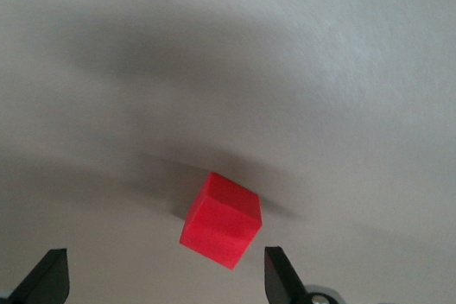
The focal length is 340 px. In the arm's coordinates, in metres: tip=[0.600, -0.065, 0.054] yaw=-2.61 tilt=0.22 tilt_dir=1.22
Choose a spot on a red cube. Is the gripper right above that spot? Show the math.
Red cube: pixel (224, 218)
Spot straight below the gripper: (185, 202)
Offset right in the image: about 0.027 m
Offset up in the image: about 0.008 m (measured in the arm's xy plane; from this camera angle, the point appears below the landing spot)
Image right, in the arm's axes = (cos(yaw), sin(yaw)) = (cos(-2.61), sin(-2.61)) = (-0.862, -0.507)
Image up, in the arm's axes = (-sin(yaw), cos(yaw)) = (0.507, -0.862)
Move = offset right * image right + offset up * image up = 0.027 * (-0.862, -0.507) + 0.008 * (0.507, -0.862) = (-0.019, -0.021) m
New position = tip + move = (0.600, -0.065) + (-0.019, -0.021) = (0.581, -0.086) m
Length of the move = sqrt((-0.019)^2 + (-0.021)^2) = 0.028 m
Lined up (within 0.02 m)? 0.028 >= 0.02, so no
